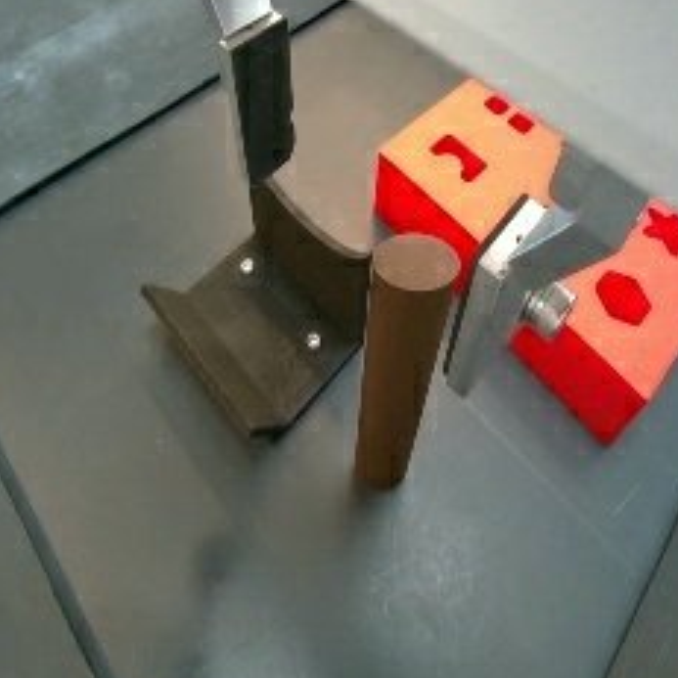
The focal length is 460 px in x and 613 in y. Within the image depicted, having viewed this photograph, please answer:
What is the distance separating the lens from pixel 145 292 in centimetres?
31.5

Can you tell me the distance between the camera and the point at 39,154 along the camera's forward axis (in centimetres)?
42.8

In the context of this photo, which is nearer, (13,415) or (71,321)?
(13,415)

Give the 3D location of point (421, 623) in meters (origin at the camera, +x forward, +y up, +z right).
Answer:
(0.262, -0.123, 0.047)

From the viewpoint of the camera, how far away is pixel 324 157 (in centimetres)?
43.5

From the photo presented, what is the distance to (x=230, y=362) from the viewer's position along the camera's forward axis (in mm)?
317

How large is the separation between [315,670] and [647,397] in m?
0.226

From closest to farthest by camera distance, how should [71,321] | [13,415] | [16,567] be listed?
1. [16,567]
2. [13,415]
3. [71,321]

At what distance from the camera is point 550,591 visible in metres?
0.271

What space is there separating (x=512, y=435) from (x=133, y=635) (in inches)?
9.97

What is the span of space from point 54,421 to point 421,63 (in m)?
0.443

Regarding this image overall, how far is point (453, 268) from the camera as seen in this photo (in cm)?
17.8

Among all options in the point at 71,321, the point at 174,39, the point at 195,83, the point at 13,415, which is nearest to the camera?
the point at 13,415

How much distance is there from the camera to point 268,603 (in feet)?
0.867

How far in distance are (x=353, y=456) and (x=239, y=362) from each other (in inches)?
3.74

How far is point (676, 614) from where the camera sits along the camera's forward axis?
24.7 cm

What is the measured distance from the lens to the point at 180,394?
0.321m

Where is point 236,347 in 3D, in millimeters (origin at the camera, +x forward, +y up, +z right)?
(331, -5, -74)

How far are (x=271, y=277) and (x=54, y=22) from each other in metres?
0.409

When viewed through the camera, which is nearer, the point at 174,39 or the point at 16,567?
the point at 16,567

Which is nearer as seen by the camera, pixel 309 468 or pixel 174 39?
pixel 309 468

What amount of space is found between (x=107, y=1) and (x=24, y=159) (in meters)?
0.222

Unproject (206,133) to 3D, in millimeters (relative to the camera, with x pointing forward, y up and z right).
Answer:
(446, 151, -129)
